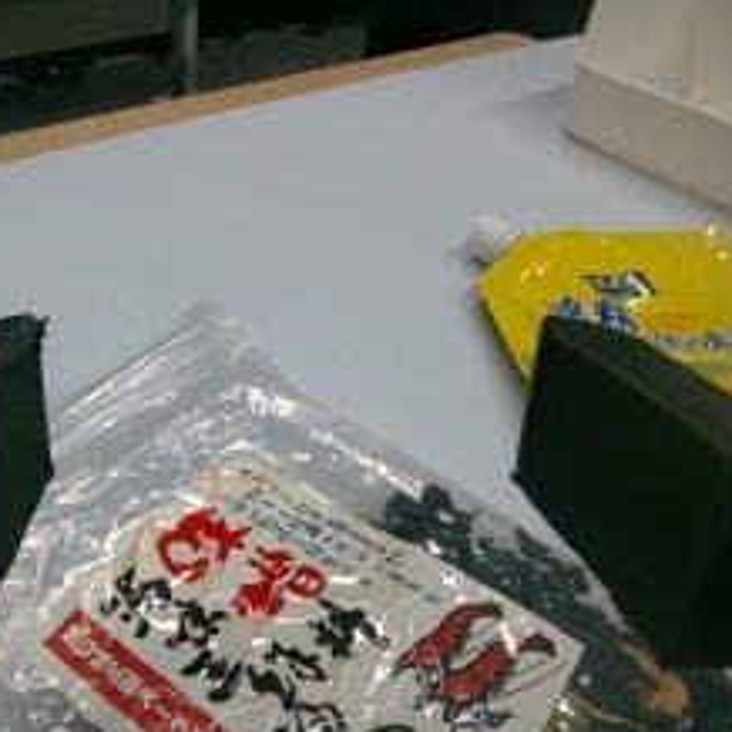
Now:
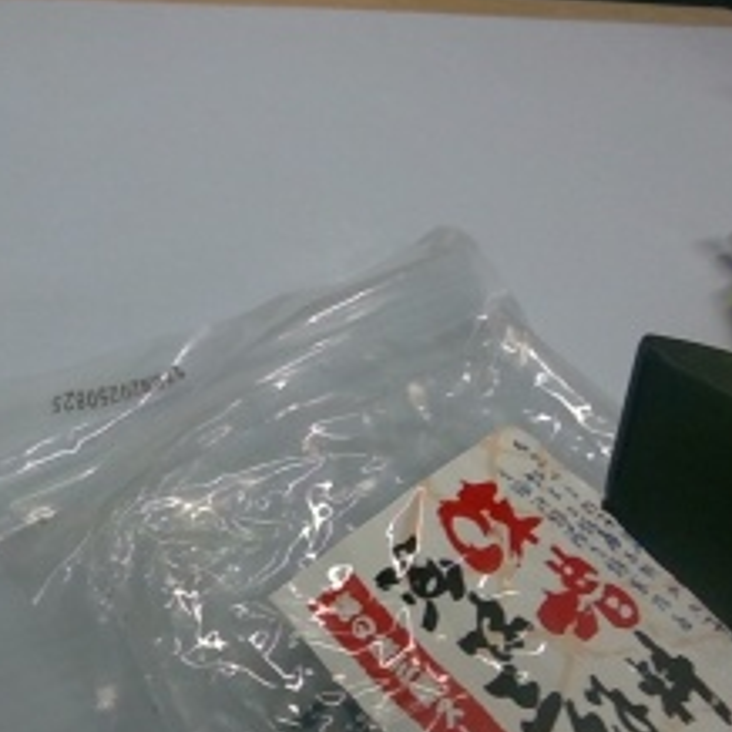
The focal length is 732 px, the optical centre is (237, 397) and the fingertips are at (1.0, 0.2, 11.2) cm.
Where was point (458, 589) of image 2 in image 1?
[165, 600]
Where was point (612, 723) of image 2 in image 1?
[285, 674]
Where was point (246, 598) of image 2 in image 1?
out of view
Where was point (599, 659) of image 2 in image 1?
[282, 627]
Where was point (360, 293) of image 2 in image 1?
[115, 378]
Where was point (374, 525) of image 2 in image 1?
[99, 566]
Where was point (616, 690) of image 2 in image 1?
[293, 648]
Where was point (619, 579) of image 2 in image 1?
[313, 559]
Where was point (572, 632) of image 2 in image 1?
[261, 612]
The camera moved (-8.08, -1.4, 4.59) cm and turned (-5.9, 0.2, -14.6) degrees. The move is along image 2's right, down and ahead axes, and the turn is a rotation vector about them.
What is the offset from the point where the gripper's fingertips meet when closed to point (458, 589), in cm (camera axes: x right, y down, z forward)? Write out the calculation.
Match in image 1: (165, 600)
Lens distortion: small
Corrected for the turn = (165, 600) rotated by (5.9, -0.2, 14.6) degrees = (126, 497)
Disparity in x = 126 - 458 = -332 px
Pixels from centre = 126 - 237 = -111 px
Depth = (focal length · move right - pixels from centre · move ahead) / disparity = (732 · (-8.08) - (-111) · 4.59) / (-332) = (-5914.56 - (-509.49)) / (-332) = -5405.07 / (-332) = 16.3 cm
Right of the camera = (x - centre x) · depth / focal length = (458 - 237) · 16.3 / 732 = 4.9 cm
Down from the camera = (y - centre y) · depth / focal length = (589 - 397) · 16.3 / 732 = 4.3 cm
Offset = (right, down, depth) - fingertips = (4.9, 4.3, 16.3) - (1.0, 0.2, 11.2) = (3.9, 4.1, 5.1) cm
Would the fingertips close on that exact spot? no
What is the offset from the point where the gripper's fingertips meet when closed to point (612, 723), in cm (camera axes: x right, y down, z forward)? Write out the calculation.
Match in image 1: (285, 674)
Lens distortion: small
Corrected for the turn = (285, 674) rotated by (5.9, -0.2, 14.6) degrees = (221, 594)
Disparity in x = 221 - 612 = -391 px
Pixels from centre = 221 - 237 = -16 px
Depth = (focal length · move right - pixels from centre · move ahead) / disparity = (732 · (-8.08) - (-16) · 4.59) / (-391) = (-5914.56 - (-73.44)) / (-391) = -5841.12 / (-391) = 14.9 cm
Right of the camera = (x - centre x) · depth / focal length = (612 - 237) · 14.9 / 732 = 7.6 cm
Down from the camera = (y - centre y) · depth / focal length = (723 - 397) · 14.9 / 732 = 6.6 cm
Offset = (right, down, depth) - fingertips = (7.6, 6.6, 14.9) - (1.0, 0.2, 11.2) = (6.6, 6.4, 3.7) cm
Would the fingertips close on that exact spot? no
